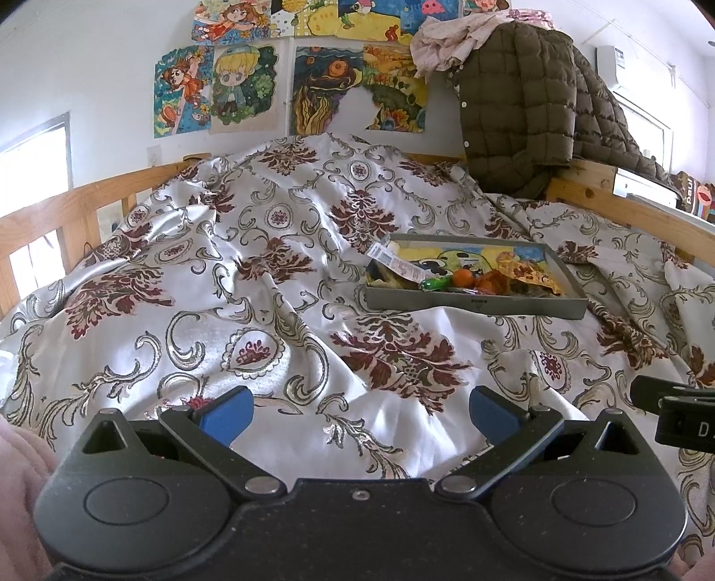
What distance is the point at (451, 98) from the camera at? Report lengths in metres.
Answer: 1.147 m
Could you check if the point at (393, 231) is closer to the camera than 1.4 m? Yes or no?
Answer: yes
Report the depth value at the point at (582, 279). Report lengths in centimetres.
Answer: 51.8 cm
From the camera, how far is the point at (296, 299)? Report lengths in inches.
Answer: 18.7 in
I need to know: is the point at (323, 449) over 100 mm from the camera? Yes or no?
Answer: yes
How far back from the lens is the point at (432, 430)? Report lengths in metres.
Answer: 0.279 m
